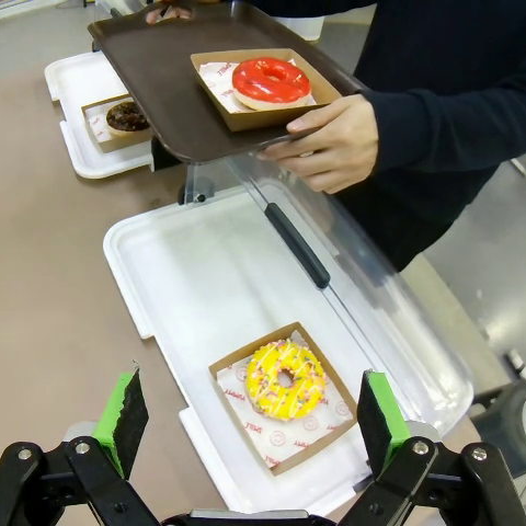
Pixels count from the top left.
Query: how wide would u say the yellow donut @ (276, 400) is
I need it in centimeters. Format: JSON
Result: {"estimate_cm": 8.9}
